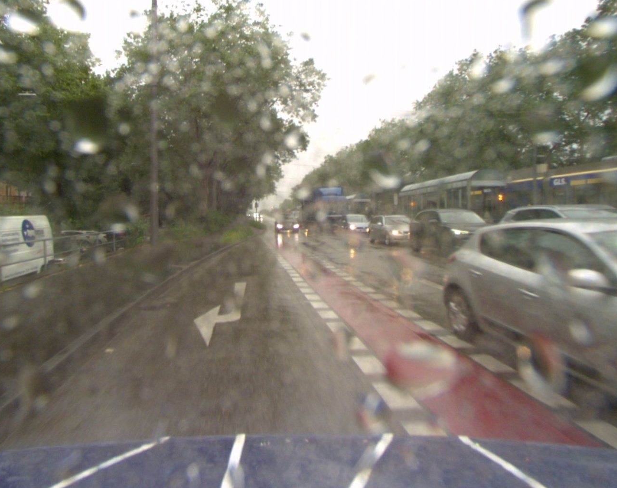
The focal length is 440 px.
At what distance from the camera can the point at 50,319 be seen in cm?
629

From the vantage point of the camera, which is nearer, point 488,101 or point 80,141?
point 80,141

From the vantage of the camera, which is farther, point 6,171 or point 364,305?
point 6,171

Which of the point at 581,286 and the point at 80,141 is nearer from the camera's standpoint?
the point at 581,286

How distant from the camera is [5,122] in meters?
18.3

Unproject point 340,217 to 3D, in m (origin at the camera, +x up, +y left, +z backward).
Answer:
(2.13, -2.16, -35.06)

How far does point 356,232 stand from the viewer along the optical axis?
1105 inches

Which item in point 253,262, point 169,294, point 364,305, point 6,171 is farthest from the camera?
point 6,171

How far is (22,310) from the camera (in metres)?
6.67

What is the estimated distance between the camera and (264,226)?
46329mm

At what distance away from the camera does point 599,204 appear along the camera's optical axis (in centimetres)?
1676

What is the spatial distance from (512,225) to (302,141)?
3049cm

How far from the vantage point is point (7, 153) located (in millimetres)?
18969

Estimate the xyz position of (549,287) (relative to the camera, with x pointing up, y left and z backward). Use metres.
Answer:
(-0.38, -2.16, -4.47)

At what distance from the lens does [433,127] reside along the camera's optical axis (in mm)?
55821

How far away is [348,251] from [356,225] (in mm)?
9227

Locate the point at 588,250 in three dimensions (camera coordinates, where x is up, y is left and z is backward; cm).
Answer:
(-4, -239, -426)

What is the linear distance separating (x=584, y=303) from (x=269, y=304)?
5.63 meters

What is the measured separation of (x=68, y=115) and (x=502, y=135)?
41.5 m

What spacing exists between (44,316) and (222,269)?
6.64 m

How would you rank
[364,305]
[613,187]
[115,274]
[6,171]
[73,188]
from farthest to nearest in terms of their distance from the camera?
[73,188] > [6,171] > [613,187] > [115,274] > [364,305]

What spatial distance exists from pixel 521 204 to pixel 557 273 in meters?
18.1

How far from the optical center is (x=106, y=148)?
2998cm
